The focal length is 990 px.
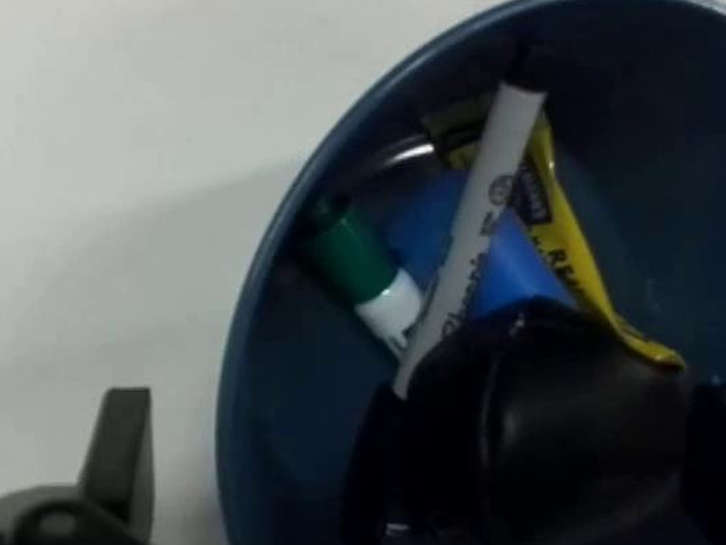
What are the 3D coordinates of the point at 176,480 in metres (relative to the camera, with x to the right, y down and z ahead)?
(-0.048, 0.054, 0.253)

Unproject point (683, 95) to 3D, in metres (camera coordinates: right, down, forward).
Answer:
(0.073, -0.041, 0.243)

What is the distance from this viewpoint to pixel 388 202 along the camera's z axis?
0.858ft

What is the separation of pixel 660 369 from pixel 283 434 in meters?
0.093

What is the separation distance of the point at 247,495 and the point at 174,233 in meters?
0.070

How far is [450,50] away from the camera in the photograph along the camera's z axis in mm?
200

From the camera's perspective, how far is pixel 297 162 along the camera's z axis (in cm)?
25.3

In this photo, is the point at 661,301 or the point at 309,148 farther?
the point at 661,301

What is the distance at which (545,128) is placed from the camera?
0.250 metres

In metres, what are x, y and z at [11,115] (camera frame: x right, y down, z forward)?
(-0.080, -0.036, 0.218)

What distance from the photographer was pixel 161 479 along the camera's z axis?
251 mm

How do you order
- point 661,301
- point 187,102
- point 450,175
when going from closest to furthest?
point 187,102 → point 450,175 → point 661,301

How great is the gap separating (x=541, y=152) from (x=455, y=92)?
0.090 ft

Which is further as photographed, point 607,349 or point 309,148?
point 309,148

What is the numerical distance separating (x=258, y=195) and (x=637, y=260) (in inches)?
4.57

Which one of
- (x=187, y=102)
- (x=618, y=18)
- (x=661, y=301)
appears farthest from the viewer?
(x=661, y=301)

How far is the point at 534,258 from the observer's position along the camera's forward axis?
9.98 inches

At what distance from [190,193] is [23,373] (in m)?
0.059

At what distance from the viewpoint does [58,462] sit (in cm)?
23.6

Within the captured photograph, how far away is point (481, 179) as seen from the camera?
21.9 centimetres

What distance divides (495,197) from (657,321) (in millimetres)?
103

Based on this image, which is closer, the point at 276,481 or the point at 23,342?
the point at 23,342

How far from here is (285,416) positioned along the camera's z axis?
257 mm
